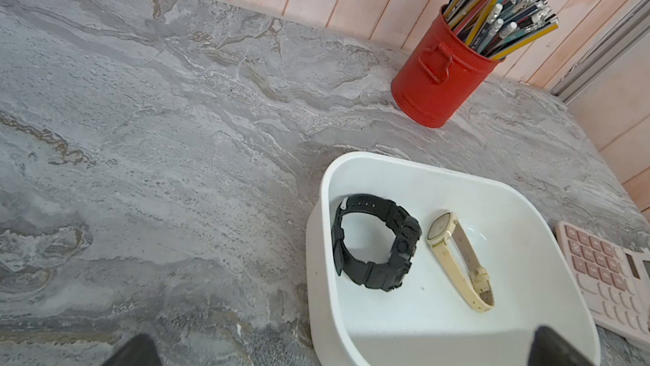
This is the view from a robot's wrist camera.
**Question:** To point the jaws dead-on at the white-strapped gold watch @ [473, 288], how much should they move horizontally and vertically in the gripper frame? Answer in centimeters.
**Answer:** right by 12.1cm / down by 18.9cm

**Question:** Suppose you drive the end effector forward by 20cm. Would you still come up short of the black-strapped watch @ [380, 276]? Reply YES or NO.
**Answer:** NO

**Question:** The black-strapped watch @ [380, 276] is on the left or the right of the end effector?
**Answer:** right

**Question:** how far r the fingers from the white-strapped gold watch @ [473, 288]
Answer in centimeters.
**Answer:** 29.3cm

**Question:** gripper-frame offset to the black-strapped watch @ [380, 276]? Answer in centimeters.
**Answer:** right by 2.8cm / down by 13.5cm / forward by 15.1cm

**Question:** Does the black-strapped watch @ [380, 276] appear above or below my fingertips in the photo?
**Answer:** above

